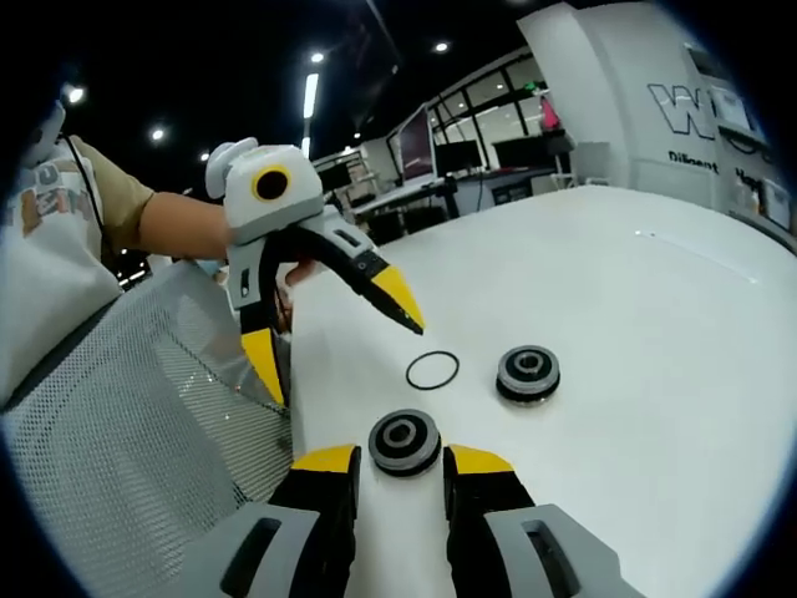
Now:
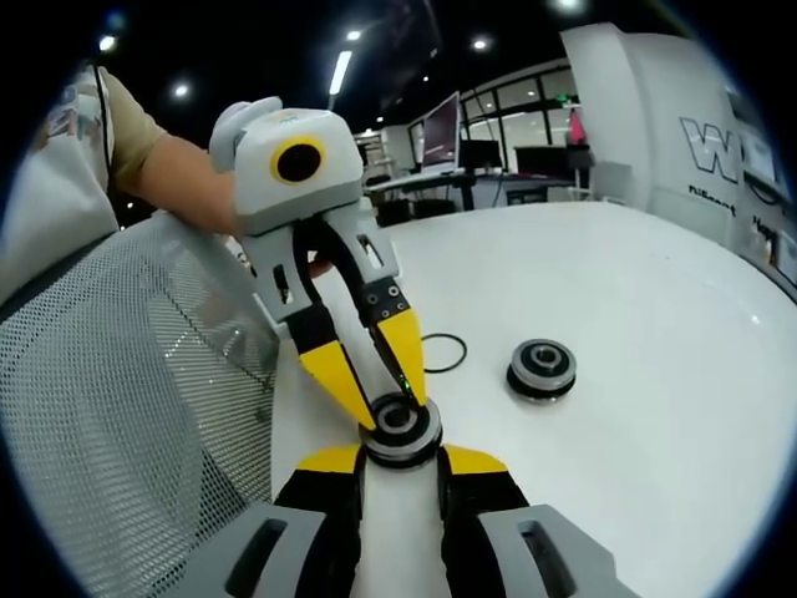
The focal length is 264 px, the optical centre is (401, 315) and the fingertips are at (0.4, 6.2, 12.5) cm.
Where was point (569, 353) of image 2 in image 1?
[552, 355]
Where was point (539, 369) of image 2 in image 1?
[524, 375]
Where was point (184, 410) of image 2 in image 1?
[209, 446]
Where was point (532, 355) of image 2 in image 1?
[516, 363]
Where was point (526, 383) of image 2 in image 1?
[513, 390]
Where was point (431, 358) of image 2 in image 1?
[425, 376]
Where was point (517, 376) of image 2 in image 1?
[504, 385]
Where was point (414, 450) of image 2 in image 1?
[415, 459]
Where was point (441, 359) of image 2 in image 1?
[435, 376]
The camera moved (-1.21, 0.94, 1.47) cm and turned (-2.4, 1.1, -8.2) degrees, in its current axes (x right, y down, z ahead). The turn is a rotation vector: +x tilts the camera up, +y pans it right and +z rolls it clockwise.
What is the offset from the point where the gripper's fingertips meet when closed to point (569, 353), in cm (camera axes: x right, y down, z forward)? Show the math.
Same point in image 1: (552, 355)
Lens distortion: too large to triangulate
Depth ≈ 13.6 cm
Right of the camera ≈ 10.2 cm
Down from the camera ≈ 2.3 cm
From the fingertips = (right, down, depth) - fingertips = (10.2, 2.3, 13.6) - (0.4, 6.2, 12.5) = (9.8, -3.9, 1.1) cm
Between the fingers? no
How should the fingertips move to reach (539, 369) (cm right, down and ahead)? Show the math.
Same point in image 1: (524, 375)
Lens distortion: too large to triangulate
Depth ≈ 13.1 cm
Right of the camera ≈ 7.7 cm
Down from the camera ≈ 3.0 cm
From the fingertips = (right, down, depth) - fingertips = (7.7, 3.0, 13.1) - (0.4, 6.2, 12.5) = (7.3, -3.2, 0.6) cm
Between the fingers? no
